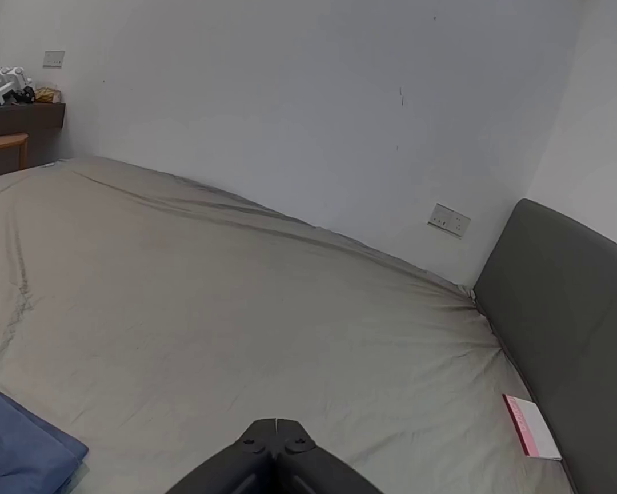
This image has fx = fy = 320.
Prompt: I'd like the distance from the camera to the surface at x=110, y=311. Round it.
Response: 0.5 m.

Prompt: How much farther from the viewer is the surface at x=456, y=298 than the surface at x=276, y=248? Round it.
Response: Depth difference is 0.2 m.

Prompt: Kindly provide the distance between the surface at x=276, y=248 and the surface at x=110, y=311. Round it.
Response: ~0.6 m

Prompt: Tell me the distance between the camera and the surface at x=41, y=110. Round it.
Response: Close to 1.2 m.

